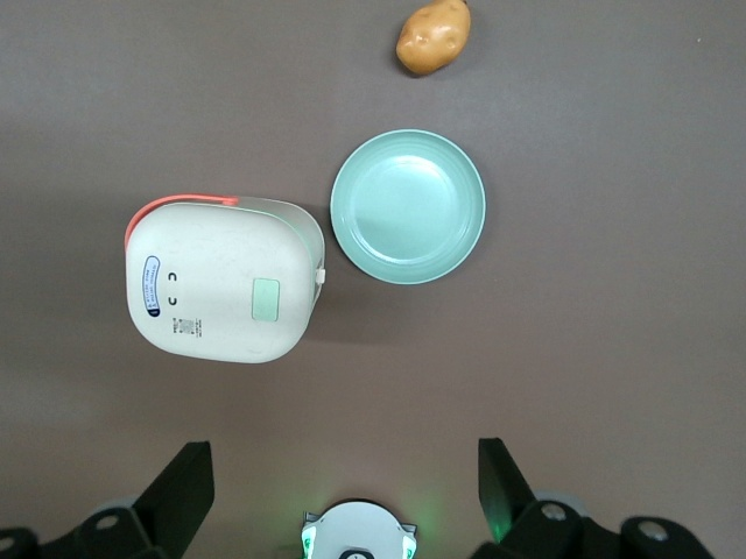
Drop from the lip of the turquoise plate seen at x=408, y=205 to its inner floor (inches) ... 0.6 inches
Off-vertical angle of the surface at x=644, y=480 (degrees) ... 90 degrees
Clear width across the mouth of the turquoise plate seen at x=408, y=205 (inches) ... 7.3 inches
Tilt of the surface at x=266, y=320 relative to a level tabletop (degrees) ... 8 degrees
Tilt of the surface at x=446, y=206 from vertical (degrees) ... 86 degrees
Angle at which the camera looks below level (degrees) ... 75 degrees
